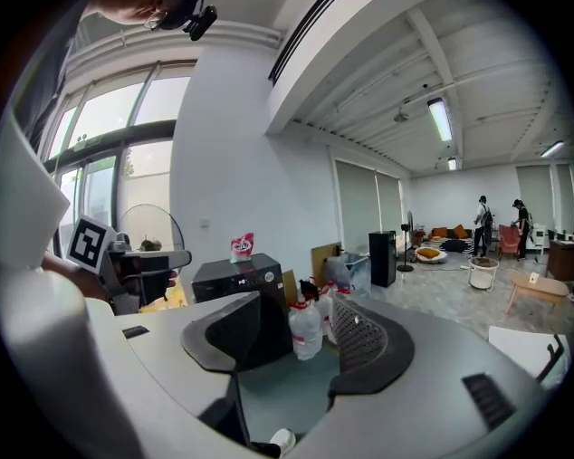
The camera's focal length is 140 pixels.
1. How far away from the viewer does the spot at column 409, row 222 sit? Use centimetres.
Around 262.5 centimetres
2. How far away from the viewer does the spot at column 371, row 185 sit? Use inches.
Around 124.4 inches
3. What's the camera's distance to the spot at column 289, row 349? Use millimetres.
Around 967 millimetres
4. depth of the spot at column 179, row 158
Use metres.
Around 1.251 metres
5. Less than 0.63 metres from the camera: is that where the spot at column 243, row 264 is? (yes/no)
No
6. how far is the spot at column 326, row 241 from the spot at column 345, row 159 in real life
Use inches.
Around 73.0 inches
